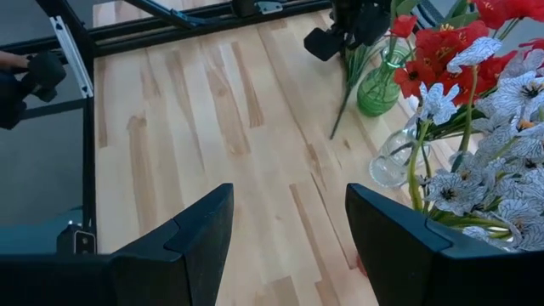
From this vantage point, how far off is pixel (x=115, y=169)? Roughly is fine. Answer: Around 49 cm
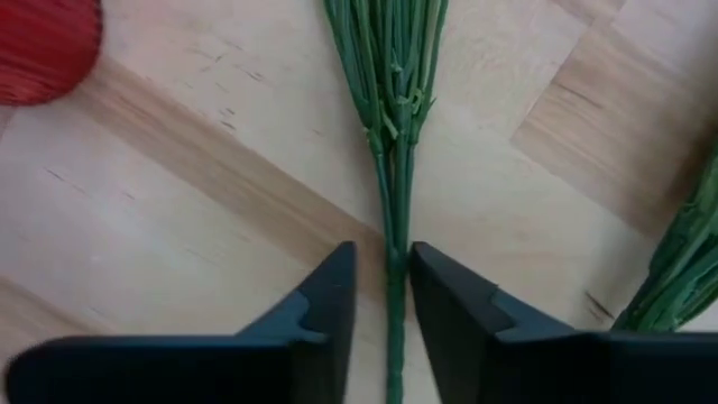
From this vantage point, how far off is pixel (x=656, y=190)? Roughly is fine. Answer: Around 11 cm
